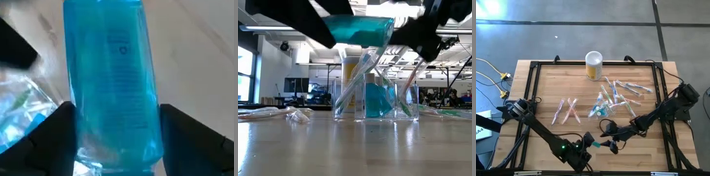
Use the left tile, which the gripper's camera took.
Prompt: For the spot at x=42, y=166 and the spot at x=87, y=129, which is farther from the camera?
Response: spot at x=87, y=129

Prompt: What's the z-distance of the teal toothpaste tube at x=112, y=80 from the camera? Use centimetres. Just the number.
Response: 10.2

Prompt: The spot at x=3, y=158 is how far from the camera? Use centimetres. Just the number.
Response: 6.2

Prompt: How far is the teal toothpaste tube at x=112, y=80 located from the spot at x=87, y=129? Use centimetres. Just the number.
Response: 2.1

